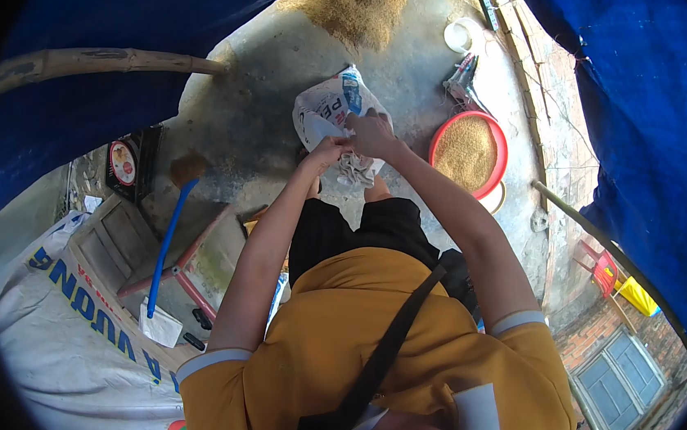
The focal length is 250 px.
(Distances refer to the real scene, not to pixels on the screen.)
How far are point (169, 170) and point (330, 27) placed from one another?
3.663 ft

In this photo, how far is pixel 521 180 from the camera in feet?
4.209

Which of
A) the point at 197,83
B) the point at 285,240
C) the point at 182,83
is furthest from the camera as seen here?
the point at 197,83

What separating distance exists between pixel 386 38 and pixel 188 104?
3.321 feet

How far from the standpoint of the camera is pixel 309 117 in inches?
25.72

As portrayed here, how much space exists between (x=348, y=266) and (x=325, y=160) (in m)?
0.212

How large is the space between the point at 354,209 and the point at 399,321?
103.6 centimetres

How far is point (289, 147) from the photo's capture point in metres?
1.158

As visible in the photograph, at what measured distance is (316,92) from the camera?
2.447 ft

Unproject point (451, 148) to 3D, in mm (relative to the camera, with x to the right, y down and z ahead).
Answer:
(504, -307, 1068)

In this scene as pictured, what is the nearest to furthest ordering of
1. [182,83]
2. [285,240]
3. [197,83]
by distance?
[285,240]
[182,83]
[197,83]

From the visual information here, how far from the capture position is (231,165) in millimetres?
1166

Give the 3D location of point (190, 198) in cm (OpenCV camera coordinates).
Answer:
(-85.2, -7.8, 120.7)

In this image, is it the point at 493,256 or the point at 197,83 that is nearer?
the point at 493,256

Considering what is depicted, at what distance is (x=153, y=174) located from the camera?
1132 millimetres

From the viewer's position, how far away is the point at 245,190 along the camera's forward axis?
4.032 feet

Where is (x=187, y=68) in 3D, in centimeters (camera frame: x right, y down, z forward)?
(-58.4, -52.1, 67.2)

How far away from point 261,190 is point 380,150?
3.135 ft

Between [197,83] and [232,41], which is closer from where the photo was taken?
[232,41]

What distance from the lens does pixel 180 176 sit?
109.8 cm

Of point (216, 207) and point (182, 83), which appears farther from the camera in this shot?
point (216, 207)

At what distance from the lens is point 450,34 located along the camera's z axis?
0.886 metres

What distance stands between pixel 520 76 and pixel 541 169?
60.0cm
